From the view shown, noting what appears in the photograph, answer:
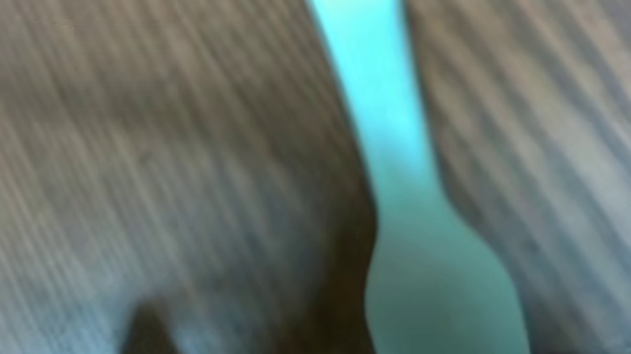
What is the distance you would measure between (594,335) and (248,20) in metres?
0.091

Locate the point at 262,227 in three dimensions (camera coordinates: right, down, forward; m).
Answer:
(-0.011, 0.010, 0.108)

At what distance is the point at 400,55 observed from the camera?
0.106m

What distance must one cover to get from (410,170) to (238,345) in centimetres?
5.0

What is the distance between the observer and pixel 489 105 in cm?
10.3

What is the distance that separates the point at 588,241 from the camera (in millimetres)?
99

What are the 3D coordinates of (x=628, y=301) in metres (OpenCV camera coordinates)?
(0.057, 0.023, 0.097)

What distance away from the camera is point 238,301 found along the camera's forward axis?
0.352 feet

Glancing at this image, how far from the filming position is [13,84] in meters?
0.119

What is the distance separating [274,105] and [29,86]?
5.8cm

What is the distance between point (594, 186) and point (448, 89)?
32 millimetres

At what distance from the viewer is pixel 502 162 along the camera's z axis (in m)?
0.102

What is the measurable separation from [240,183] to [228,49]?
0.029 m

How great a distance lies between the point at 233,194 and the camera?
109mm

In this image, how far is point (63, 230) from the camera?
114 mm

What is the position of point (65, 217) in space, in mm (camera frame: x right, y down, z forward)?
(-56, 9, 114)

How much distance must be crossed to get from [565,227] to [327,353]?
51 millimetres

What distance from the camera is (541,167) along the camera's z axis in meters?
0.101
